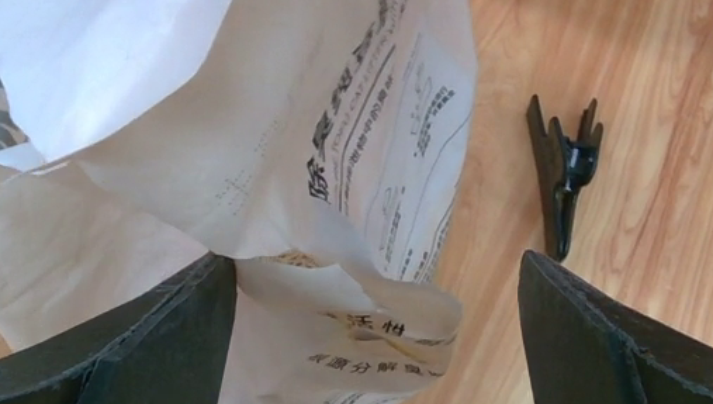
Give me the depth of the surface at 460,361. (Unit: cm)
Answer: 29.8 centimetres
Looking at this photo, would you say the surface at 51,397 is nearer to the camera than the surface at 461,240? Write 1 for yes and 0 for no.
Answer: 1
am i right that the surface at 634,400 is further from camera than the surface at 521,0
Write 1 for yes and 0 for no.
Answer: 0
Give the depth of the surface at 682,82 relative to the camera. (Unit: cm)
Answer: 35.9 centimetres
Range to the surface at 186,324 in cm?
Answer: 11.0 centimetres
